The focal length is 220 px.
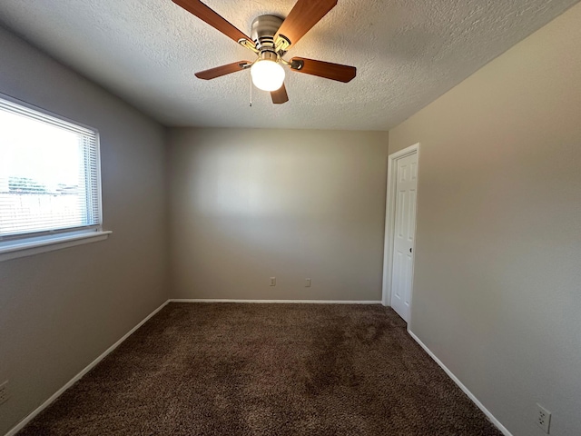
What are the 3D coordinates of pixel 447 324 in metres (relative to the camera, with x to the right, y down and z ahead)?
(1.36, 0.93, 1.92)

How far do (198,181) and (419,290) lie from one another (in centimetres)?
302

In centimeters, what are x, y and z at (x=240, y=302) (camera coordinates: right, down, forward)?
(-72, 121, 316)

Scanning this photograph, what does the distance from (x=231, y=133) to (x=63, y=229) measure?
206 cm

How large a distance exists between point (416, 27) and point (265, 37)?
0.85 meters

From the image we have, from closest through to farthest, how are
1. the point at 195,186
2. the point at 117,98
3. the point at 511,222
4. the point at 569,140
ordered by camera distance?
the point at 569,140
the point at 511,222
the point at 117,98
the point at 195,186

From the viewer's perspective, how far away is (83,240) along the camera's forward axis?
1794 millimetres

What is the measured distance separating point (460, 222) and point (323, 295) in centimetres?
200

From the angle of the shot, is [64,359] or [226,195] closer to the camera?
[64,359]

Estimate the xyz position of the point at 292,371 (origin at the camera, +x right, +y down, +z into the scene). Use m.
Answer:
(0.02, 1.32, 1.91)

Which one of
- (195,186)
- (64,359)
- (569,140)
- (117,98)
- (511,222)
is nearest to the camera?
(569,140)

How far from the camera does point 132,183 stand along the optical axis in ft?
7.79

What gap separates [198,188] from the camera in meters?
3.08

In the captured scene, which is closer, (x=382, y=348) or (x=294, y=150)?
(x=382, y=348)

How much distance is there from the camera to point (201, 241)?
3.12 meters

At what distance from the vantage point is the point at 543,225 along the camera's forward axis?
1214 millimetres

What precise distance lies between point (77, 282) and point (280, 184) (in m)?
2.28

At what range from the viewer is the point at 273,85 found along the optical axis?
1.21 meters

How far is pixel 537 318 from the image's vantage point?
48.8 inches

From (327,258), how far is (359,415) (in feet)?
6.03

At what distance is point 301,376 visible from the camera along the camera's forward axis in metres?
1.85

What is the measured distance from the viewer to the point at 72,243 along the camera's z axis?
170cm

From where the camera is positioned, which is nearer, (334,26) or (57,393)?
(334,26)
